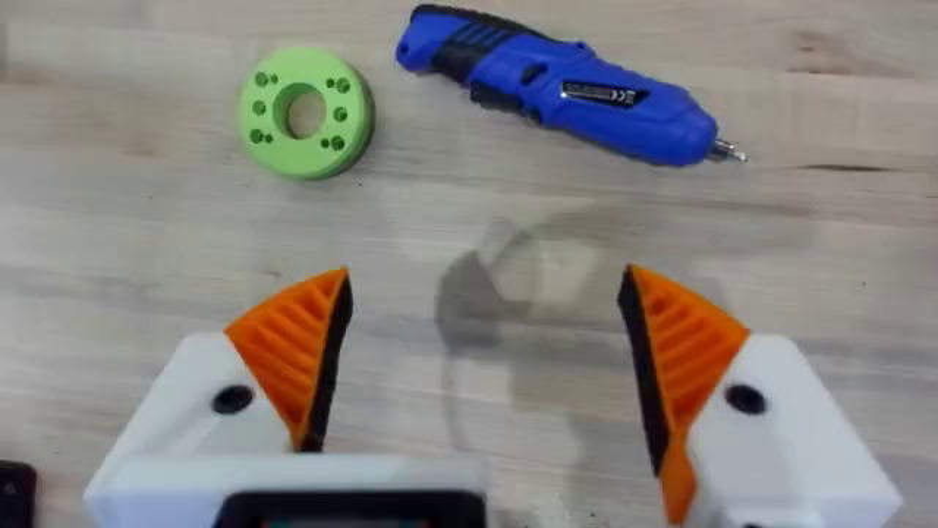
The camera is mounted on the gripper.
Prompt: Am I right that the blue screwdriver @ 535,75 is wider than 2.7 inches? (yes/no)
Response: No

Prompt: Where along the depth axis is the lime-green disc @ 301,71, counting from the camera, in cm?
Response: 35.9 centimeters

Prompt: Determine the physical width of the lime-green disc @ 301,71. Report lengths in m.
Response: 0.091 meters

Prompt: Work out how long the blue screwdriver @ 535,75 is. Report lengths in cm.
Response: 20.3 centimeters

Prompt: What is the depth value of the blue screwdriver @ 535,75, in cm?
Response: 32.4 centimeters

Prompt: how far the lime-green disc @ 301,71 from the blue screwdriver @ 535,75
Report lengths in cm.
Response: 15.8 centimeters

